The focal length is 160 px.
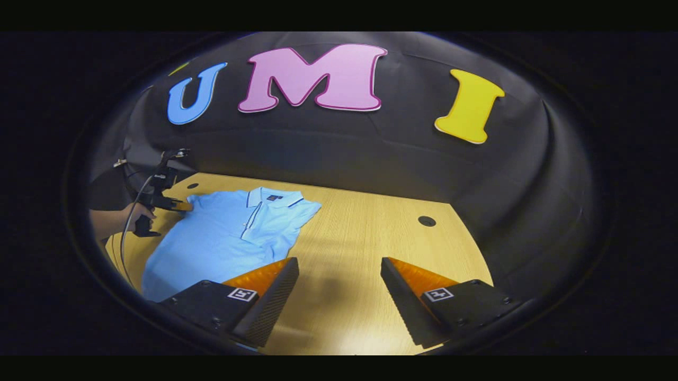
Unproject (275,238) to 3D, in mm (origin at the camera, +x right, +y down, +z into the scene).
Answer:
(-142, 90, 328)

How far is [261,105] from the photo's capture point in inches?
13.04

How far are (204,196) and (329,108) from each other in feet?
1.833

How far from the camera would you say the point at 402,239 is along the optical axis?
1.192 feet

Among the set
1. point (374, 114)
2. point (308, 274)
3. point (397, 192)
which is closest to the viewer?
point (308, 274)

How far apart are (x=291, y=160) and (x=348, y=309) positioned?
1.652 feet

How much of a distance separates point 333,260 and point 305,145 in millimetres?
370

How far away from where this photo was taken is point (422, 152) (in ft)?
1.319

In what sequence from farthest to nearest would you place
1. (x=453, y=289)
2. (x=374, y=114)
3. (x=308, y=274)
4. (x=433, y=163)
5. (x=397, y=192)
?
(x=397, y=192) > (x=433, y=163) > (x=374, y=114) > (x=308, y=274) > (x=453, y=289)

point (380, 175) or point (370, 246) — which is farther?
point (380, 175)

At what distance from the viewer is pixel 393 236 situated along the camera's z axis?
0.371 metres

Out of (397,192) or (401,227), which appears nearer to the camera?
(401,227)

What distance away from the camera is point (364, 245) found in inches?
13.47

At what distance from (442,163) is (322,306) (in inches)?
20.84

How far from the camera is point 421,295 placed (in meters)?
0.070

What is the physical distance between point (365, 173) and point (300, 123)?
272mm

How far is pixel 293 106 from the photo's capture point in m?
0.340

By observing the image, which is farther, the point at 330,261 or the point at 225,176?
the point at 225,176

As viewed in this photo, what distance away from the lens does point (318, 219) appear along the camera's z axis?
41.6 centimetres

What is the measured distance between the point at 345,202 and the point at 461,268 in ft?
1.356

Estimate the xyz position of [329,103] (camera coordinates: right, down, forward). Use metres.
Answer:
(-0.025, -0.288, 0.328)

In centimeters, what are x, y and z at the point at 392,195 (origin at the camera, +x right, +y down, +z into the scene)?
(19.6, -3.2, 56.7)

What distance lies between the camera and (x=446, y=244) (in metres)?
0.347
